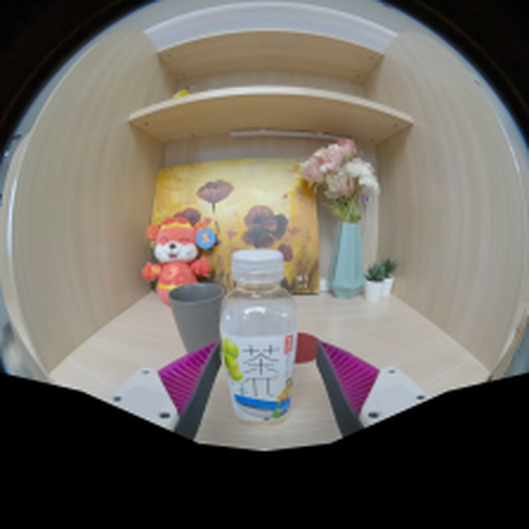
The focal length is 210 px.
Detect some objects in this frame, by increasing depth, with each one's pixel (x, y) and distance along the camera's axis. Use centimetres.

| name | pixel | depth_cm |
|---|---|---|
| clear plastic bottle | [258, 331] | 14.1 |
| gray cup | [194, 305] | 25.3 |
| red round coaster | [305, 350] | 30.9 |
| pink artificial flower | [348, 147] | 41.4 |
| pink artificial flower | [329, 159] | 42.1 |
| red plush toy | [175, 249] | 45.3 |
| pink artificial flower | [310, 168] | 45.7 |
| pink artificial flower | [341, 185] | 46.7 |
| teal vase | [345, 270] | 50.2 |
| small potted plant | [374, 282] | 50.7 |
| small potted plant | [390, 265] | 51.7 |
| yellow floral painting | [260, 201] | 55.8 |

